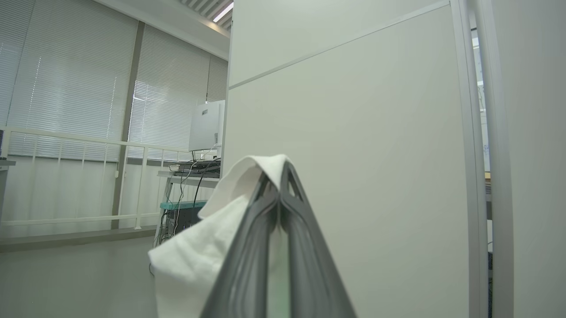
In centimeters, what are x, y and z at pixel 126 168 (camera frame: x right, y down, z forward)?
(-185.0, 14.7, 254.1)

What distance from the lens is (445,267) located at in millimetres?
499

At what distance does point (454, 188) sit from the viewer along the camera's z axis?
0.51m

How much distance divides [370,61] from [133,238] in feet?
9.76

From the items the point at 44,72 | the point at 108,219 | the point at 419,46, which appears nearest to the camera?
the point at 419,46

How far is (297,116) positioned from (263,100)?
215 mm

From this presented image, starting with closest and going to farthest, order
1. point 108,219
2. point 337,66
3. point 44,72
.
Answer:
point 337,66, point 44,72, point 108,219

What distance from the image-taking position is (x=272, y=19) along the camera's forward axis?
99.6 centimetres

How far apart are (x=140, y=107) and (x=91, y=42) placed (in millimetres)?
782

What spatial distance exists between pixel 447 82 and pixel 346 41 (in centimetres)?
35.1

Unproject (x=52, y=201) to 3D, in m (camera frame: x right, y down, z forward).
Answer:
(-2.326, 0.465, 2.089)

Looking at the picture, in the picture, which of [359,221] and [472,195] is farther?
[359,221]

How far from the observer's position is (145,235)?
2.56 meters

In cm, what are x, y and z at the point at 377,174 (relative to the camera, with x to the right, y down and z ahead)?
(27.7, 5.5, 62.5)

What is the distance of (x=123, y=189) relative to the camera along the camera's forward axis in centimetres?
252.8

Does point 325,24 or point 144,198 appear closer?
point 325,24

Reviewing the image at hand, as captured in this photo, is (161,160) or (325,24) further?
(161,160)

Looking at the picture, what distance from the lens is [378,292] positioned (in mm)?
580

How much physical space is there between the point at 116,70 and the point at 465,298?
3.30m

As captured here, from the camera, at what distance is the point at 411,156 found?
0.58 m

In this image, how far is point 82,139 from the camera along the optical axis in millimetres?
2266

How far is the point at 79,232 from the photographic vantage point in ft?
7.40

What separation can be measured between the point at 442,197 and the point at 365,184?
19.1 centimetres
